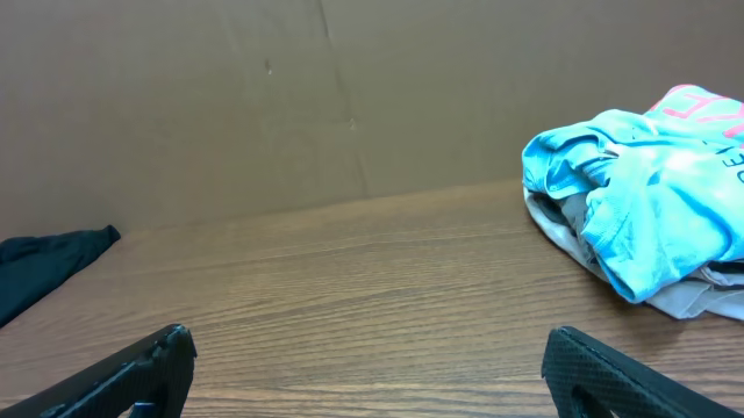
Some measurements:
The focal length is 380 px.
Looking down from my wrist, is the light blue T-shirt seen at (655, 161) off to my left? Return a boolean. False
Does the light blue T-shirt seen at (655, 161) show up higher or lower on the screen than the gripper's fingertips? In the picture, the light blue T-shirt seen at (655, 161) appears higher than the gripper's fingertips.
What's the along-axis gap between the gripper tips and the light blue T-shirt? The light blue T-shirt: 219 millimeters.
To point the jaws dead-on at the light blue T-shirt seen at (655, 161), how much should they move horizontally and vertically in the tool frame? It's 229 millimeters right and 20 millimeters down.
